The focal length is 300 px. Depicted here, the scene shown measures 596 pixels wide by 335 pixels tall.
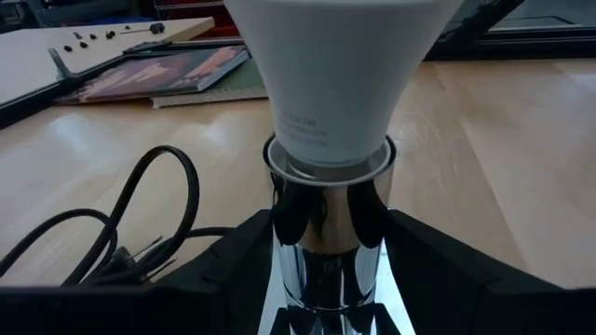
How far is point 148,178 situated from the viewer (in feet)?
0.75

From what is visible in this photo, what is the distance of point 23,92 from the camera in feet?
1.34

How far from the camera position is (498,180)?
0.19 m

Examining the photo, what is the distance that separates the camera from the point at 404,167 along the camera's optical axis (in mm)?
211

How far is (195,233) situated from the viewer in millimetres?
175

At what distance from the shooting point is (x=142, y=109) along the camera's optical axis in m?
0.34

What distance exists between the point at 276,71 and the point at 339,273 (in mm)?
70

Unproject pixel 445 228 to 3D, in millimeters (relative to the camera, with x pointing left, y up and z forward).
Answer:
(-80, -32, 164)

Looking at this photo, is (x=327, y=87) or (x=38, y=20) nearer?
(x=327, y=87)

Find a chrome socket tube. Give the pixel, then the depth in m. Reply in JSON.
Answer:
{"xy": [289, 242], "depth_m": 0.100}

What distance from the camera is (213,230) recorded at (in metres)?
0.17

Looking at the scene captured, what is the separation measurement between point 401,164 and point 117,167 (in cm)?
22.4

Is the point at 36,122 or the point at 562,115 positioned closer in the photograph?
the point at 562,115

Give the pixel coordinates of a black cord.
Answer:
(120,207)

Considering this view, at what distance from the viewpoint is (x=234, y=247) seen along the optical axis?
0.244 ft

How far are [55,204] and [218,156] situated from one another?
11.9 cm

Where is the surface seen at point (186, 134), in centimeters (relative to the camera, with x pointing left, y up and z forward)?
(10.6, 3.3, 28.2)

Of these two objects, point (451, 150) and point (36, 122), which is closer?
point (451, 150)
